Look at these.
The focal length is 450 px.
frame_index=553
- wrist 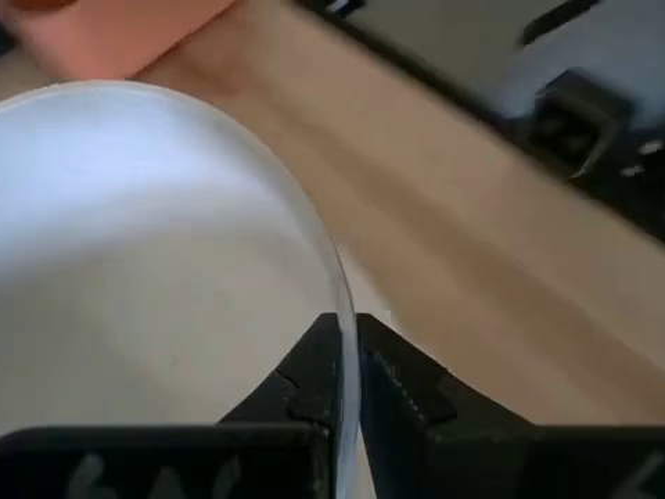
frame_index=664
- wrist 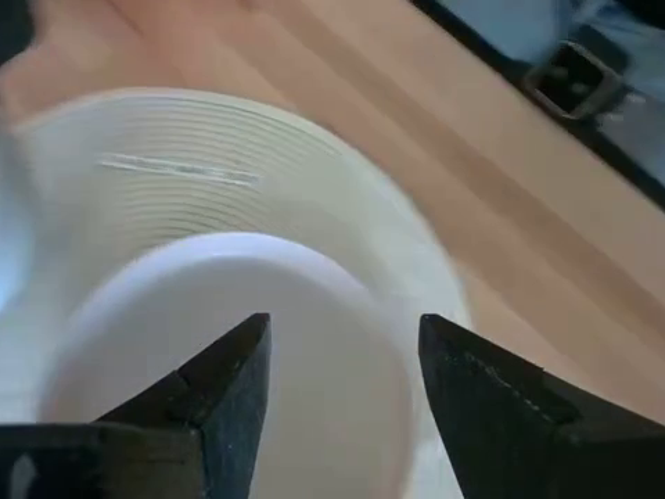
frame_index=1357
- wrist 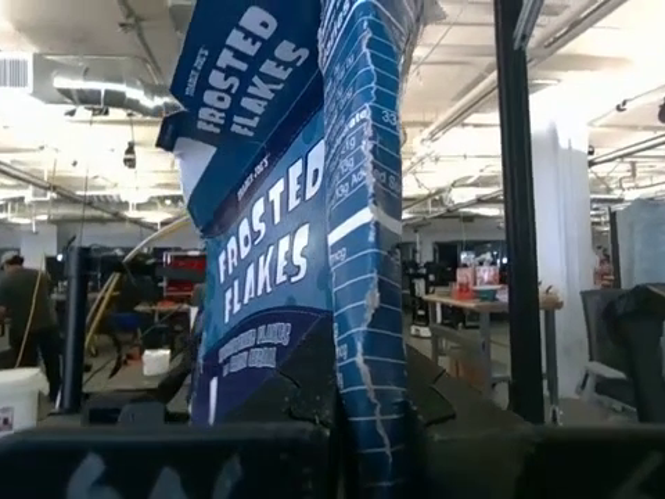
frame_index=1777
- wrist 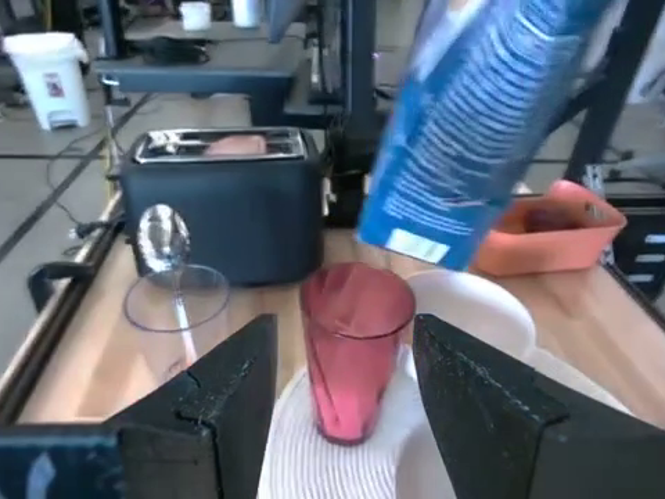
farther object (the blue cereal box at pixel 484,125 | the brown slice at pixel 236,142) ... The brown slice
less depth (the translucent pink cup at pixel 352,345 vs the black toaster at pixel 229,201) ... The translucent pink cup
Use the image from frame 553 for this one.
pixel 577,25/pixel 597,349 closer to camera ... Pixel 597,349
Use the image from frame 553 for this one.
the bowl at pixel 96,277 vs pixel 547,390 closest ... The bowl at pixel 96,277
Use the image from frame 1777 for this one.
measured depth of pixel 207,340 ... 35.7 centimetres
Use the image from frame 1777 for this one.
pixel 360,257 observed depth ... 66.7 centimetres
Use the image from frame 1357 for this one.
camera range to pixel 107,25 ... 295.6 centimetres
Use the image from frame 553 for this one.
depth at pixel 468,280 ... 26.3 centimetres
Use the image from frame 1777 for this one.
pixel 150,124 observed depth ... 318.8 centimetres
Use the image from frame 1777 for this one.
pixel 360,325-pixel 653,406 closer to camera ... Pixel 360,325
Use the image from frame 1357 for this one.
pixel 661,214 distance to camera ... 330.8 centimetres
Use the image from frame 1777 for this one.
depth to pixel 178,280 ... 39.3 centimetres
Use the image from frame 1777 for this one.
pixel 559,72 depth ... 17.7 centimetres
